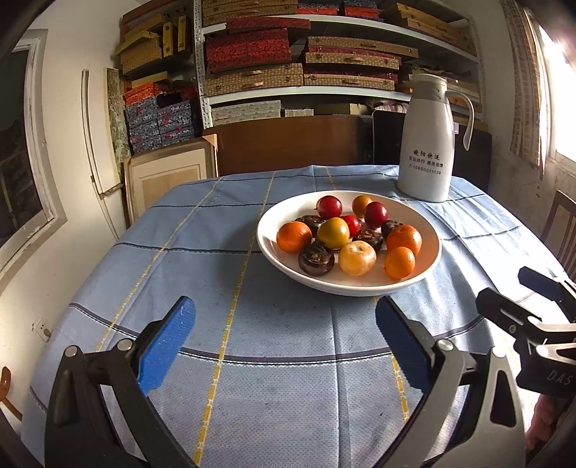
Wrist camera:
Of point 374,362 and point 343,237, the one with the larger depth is point 343,237.
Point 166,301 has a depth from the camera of twenty-four centimetres.
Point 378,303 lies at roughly eleven centimetres from the camera.
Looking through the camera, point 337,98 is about one hundred ten centimetres away.
